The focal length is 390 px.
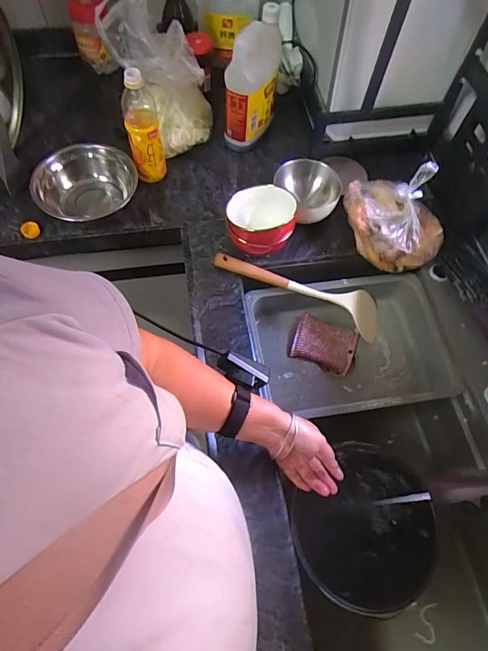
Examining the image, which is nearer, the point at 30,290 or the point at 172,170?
the point at 30,290

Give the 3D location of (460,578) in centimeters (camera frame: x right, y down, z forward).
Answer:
(38.6, 45.0, 70.0)

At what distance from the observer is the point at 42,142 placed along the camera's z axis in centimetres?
93.7

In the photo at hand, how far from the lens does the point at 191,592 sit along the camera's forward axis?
0.911 feet

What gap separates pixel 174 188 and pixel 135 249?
0.515 feet

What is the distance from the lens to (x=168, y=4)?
0.966 meters

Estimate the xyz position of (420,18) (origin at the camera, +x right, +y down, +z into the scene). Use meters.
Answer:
(0.353, -0.611, 0.784)

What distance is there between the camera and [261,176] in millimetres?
847

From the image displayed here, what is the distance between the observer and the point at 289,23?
1.363 meters

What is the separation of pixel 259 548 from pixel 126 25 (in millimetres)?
868

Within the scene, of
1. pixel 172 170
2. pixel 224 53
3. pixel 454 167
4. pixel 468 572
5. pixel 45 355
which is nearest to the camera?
pixel 45 355

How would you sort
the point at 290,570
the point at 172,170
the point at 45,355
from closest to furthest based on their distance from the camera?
the point at 45,355, the point at 290,570, the point at 172,170

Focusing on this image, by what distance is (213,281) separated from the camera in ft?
2.369

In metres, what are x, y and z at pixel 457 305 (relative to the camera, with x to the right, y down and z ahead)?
(0.402, -0.038, 0.741)

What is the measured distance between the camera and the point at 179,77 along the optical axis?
2.554ft

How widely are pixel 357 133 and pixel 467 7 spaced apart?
10.74 inches

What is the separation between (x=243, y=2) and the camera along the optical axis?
114.4 centimetres

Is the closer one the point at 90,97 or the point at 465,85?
the point at 465,85

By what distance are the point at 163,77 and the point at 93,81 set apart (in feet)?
1.586

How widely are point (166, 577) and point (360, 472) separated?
1.429 ft

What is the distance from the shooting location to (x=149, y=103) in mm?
771

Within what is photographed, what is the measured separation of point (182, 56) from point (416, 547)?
0.946 metres
